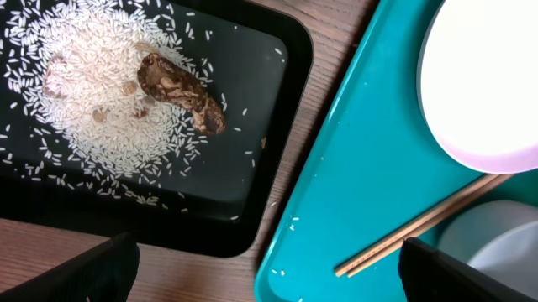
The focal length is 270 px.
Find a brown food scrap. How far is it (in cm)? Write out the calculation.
Position in the image: (169, 83)
Opposite edges: (141, 63), (225, 124)
Size in the image = sqrt((225 - 141)**2 + (124 - 63)**2) = 104 px
Actual size ~ 7.0 cm
Depth = focal length * actual size / size in the image = 270 * 7.0 / 104 = 18.2 cm
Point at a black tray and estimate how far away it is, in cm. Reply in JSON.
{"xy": [227, 190], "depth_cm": 24.3}
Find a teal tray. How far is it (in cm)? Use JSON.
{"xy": [380, 173], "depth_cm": 25.1}
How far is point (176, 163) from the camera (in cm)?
23.0
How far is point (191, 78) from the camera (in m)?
0.197
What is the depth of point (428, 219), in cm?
26.9
